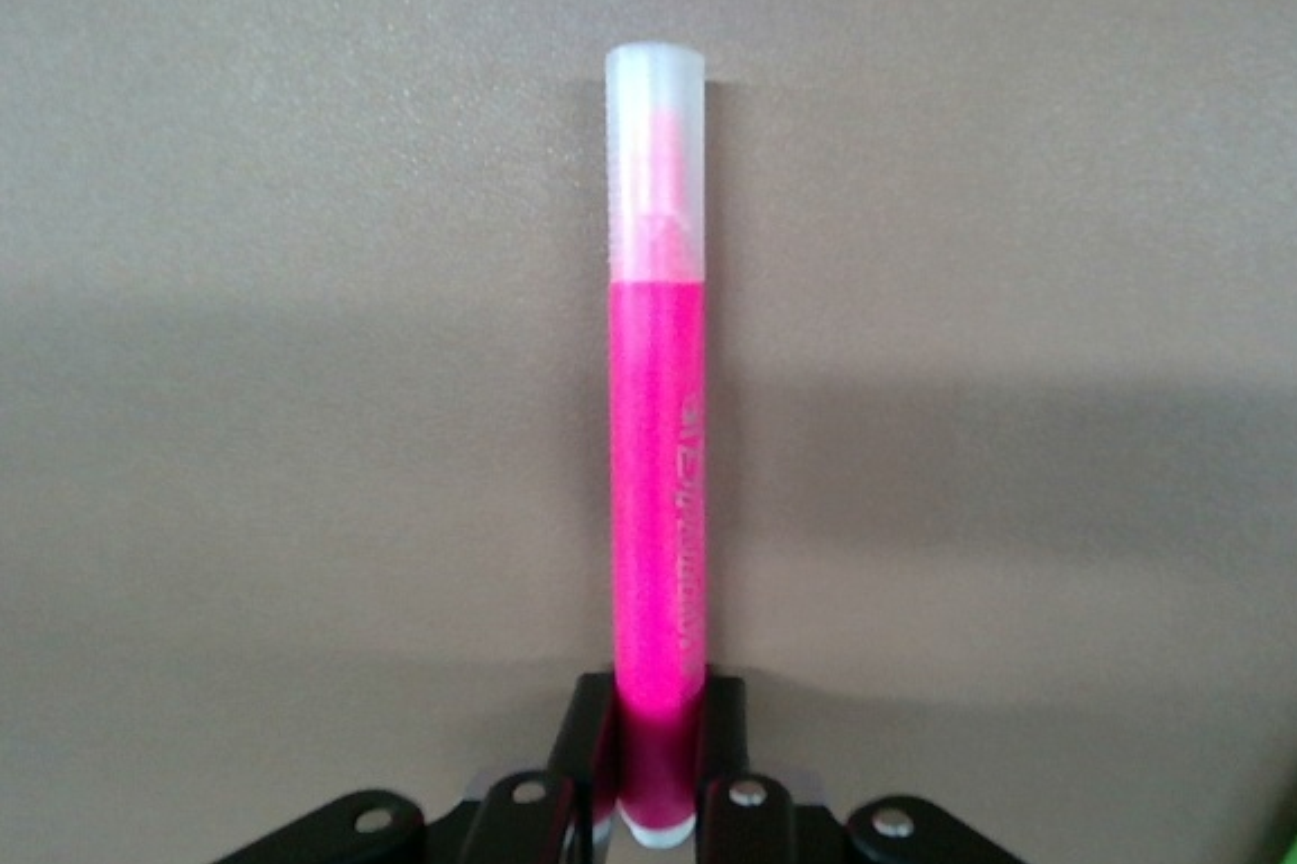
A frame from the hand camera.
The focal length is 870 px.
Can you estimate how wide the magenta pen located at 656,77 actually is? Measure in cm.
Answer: 1.5 cm
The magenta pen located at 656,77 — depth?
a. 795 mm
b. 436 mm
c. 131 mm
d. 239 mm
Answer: c
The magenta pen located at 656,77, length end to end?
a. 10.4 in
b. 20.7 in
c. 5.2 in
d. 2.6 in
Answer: c
